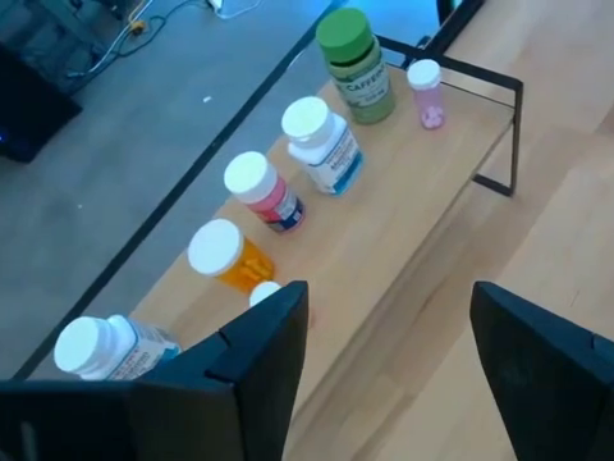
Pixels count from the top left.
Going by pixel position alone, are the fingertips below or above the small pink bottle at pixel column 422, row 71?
The fingertips appear below the small pink bottle at pixel column 422, row 71 in the camera image.

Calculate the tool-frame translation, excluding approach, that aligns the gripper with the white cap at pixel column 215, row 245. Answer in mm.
The alignment correction needed for the white cap at pixel column 215, row 245 in the gripper's own frame is 114 millimetres left and 60 millimetres down.

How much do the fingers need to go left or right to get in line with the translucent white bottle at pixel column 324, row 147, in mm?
Probably 32 millimetres left.

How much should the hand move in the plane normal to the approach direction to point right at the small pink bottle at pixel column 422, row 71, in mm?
The gripper should go 47 millimetres right and 66 millimetres up.

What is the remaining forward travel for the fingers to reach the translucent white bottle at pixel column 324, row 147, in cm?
About 23.9 centimetres along the axis.

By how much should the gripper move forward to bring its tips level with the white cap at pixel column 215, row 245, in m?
0.198 metres in the pointing direction.

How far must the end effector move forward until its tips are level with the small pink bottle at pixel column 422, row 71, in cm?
Approx. 26.1 centimetres.

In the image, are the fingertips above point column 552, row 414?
Yes.

